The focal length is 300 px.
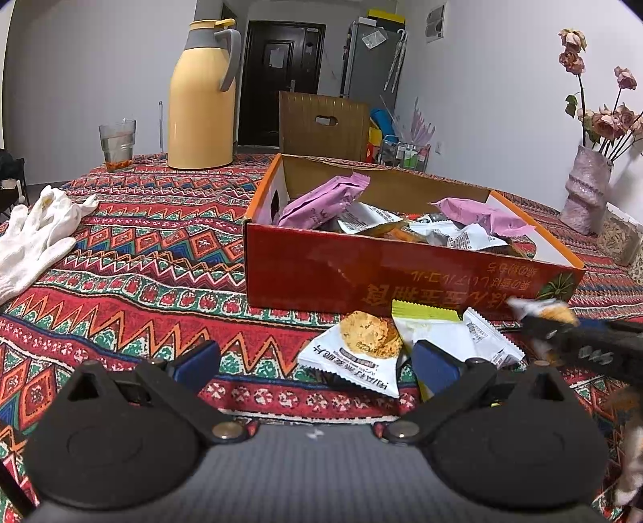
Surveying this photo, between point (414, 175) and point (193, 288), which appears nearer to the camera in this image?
point (193, 288)

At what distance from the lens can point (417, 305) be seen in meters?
0.19

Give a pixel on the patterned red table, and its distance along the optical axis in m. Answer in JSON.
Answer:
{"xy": [153, 258], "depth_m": 0.256}

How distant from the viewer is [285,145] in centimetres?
109.8

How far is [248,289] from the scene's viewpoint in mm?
214

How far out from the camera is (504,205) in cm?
36.2

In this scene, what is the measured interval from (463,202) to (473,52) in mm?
1725

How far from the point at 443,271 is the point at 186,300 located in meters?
0.20

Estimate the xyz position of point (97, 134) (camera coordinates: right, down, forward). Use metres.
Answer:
(-2.197, -1.336, 2.176)

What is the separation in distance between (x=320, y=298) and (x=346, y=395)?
0.247 feet

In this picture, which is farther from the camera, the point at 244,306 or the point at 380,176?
the point at 380,176

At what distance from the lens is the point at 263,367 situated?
0.18 metres

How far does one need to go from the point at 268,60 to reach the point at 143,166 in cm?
443.0

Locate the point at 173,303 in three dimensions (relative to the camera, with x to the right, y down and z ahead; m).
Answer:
(-0.111, 0.027, 0.213)

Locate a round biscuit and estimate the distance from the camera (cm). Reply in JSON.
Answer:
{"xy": [362, 350], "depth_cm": 17.9}

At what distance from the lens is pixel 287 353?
0.19 m

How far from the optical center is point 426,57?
1888 millimetres

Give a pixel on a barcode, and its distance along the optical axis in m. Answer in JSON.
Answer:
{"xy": [480, 335], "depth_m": 0.198}

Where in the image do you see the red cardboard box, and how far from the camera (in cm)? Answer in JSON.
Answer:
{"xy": [322, 274], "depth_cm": 20.6}

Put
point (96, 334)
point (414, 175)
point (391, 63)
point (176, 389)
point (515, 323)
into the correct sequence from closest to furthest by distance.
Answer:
1. point (176, 389)
2. point (96, 334)
3. point (515, 323)
4. point (414, 175)
5. point (391, 63)

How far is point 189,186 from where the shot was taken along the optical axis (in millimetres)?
440
